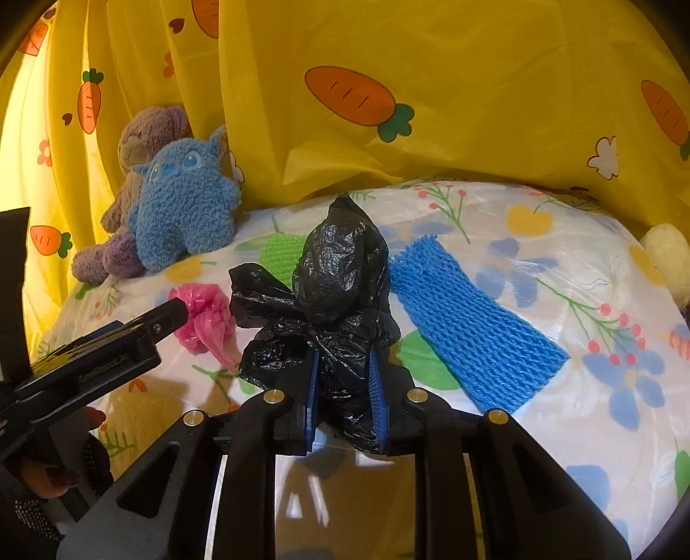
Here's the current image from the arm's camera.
How far from the spot at (426, 144) is the spot at (115, 252)? Answer in cm.
Answer: 47.9
How far is the spot at (424, 406) to the spot at (133, 383)? Answer in cm.
Answer: 26.0
Quick check: how far is the spot at (278, 353) from the spot at (384, 196)? Answer in cm.
Answer: 27.5
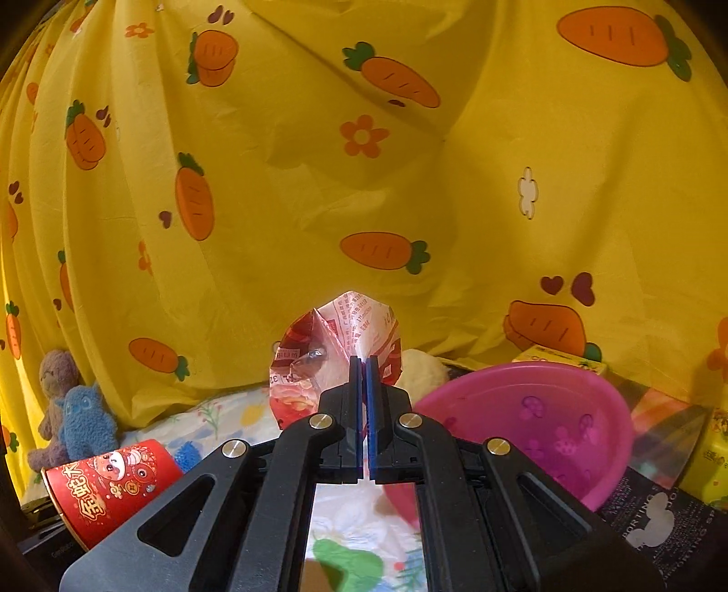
How far from the spot at (401, 529) is the spot at (445, 247)? Answer in cm.
Answer: 47.9
How far is the spot at (418, 268) to the spot at (257, 92)? Answer in cm.
Answer: 48.0
Quick check: how far is the spot at (291, 169) from the spot at (511, 275)? Answer in cm.
Answer: 44.3
